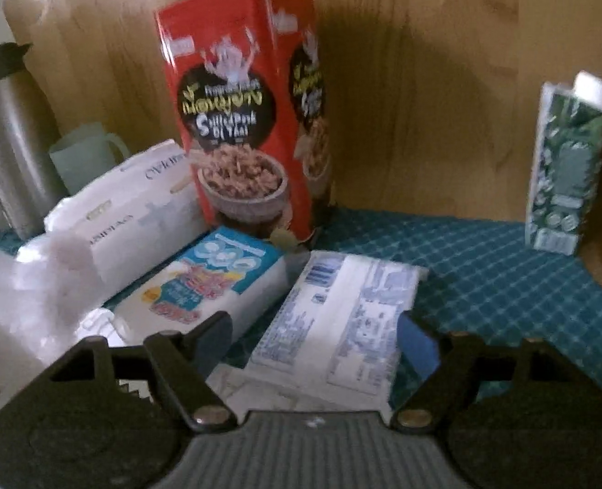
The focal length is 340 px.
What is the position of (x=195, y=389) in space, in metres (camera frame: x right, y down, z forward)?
(-0.023, 0.031, 0.066)

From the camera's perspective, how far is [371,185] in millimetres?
306

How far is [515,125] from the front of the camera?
0.223 metres

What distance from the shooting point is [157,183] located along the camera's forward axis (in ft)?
0.810

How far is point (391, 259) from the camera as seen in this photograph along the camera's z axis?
21.7 centimetres

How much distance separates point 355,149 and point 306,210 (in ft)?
0.329

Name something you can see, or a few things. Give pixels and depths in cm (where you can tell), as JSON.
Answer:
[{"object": "larger white pack", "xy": [134, 202], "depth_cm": 23.3}, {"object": "green carton", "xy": [565, 169], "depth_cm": 16.8}, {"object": "steel flask", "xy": [9, 137]}, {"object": "teal mat", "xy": [482, 271], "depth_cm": 19.5}, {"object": "pale cup", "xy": [83, 156], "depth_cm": 33.3}, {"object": "red noodle box", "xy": [248, 133], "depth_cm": 19.6}]

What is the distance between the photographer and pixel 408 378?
0.145m

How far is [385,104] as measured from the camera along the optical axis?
0.260m

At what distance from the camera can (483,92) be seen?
0.720 feet

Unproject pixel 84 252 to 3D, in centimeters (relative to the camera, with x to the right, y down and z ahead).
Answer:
(-12.6, 0.5, 17.1)

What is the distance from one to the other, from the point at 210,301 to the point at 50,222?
0.525 ft

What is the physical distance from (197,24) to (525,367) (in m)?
0.217

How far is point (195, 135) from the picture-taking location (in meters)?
0.208

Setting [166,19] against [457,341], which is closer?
[457,341]

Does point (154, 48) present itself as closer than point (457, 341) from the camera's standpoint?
No

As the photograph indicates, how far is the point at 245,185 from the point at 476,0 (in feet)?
0.713

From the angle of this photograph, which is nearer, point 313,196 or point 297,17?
point 297,17
